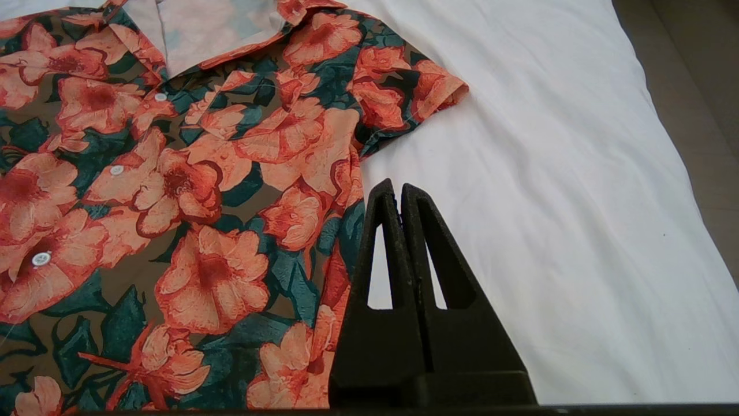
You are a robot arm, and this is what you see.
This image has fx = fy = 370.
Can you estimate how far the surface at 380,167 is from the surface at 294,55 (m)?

0.201 m

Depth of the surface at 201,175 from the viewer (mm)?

370 mm

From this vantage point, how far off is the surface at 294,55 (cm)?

46.0 cm

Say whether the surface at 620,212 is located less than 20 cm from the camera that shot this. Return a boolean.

false

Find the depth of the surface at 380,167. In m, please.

0.375 m

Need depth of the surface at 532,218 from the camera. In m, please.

0.333 m

